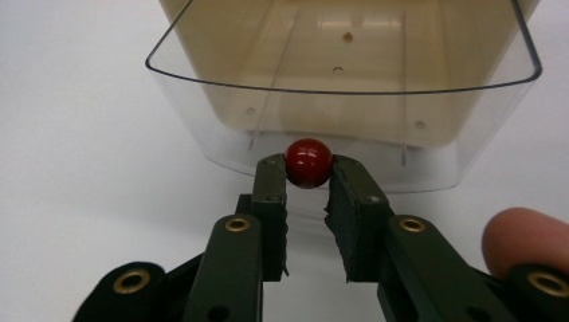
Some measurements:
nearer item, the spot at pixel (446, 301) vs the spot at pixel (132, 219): The spot at pixel (446, 301).
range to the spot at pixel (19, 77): 26.7 centimeters.
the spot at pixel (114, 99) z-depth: 22.8 centimeters.
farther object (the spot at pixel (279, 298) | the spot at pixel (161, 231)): The spot at pixel (161, 231).
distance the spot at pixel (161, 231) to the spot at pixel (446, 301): 14.8 centimeters.
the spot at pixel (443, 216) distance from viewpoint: 14.3 centimeters.
